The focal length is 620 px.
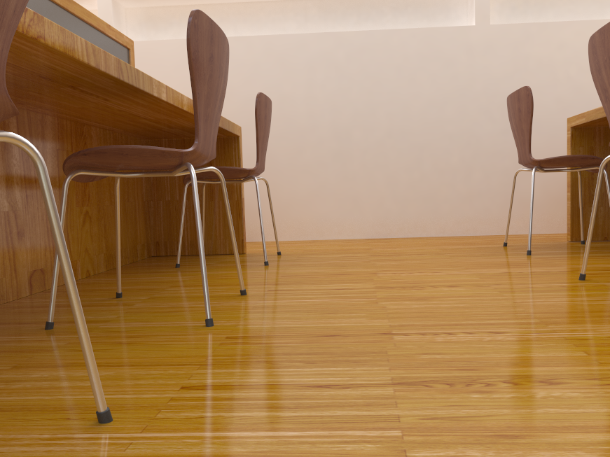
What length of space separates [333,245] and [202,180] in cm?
95

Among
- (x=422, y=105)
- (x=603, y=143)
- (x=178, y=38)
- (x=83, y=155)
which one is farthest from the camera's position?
(x=178, y=38)

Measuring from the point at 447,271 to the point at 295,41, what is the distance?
6.76 ft

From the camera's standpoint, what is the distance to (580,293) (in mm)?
1583

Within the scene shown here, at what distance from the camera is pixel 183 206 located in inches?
99.2

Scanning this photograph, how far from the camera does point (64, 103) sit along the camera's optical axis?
1.79m

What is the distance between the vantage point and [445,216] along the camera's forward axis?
11.9 ft

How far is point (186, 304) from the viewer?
5.35 ft

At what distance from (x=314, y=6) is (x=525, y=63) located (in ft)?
4.29

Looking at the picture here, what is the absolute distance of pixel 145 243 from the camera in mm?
2922

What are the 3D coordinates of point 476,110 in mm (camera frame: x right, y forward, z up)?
(993, 3584, 680)

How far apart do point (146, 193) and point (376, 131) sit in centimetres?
141

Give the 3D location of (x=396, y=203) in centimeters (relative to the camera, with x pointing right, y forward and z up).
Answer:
(54, 365, 15)

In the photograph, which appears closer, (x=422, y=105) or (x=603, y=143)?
(x=603, y=143)

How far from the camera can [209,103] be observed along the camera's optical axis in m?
1.49

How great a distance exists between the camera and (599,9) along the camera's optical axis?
3.70 m

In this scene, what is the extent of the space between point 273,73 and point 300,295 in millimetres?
2250

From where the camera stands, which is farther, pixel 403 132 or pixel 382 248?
pixel 403 132

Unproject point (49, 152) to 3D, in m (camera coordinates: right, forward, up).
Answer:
(-0.83, 2.05, 0.25)

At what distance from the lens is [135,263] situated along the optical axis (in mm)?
2716

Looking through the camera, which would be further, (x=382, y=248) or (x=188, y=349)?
(x=382, y=248)

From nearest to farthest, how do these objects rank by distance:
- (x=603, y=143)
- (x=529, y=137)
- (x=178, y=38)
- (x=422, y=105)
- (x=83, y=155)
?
(x=83, y=155) < (x=529, y=137) < (x=603, y=143) < (x=422, y=105) < (x=178, y=38)

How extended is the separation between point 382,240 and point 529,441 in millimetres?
2851
